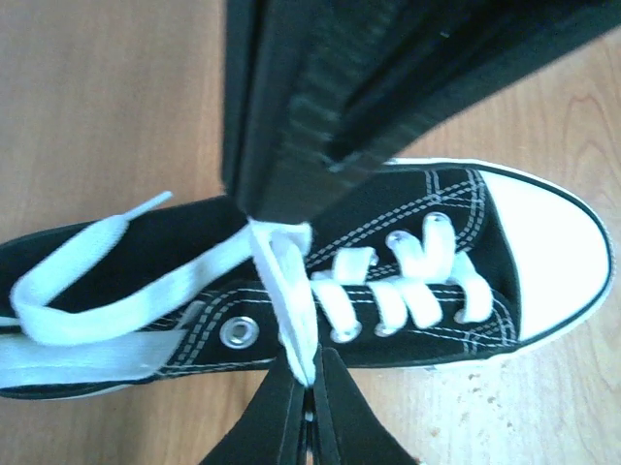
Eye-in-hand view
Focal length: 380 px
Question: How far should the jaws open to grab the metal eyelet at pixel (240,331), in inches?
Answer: 0.4

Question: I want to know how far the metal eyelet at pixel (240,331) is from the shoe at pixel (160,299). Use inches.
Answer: 1.0

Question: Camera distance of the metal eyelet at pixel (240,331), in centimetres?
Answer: 10.7

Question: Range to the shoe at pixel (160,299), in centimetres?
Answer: 11.0

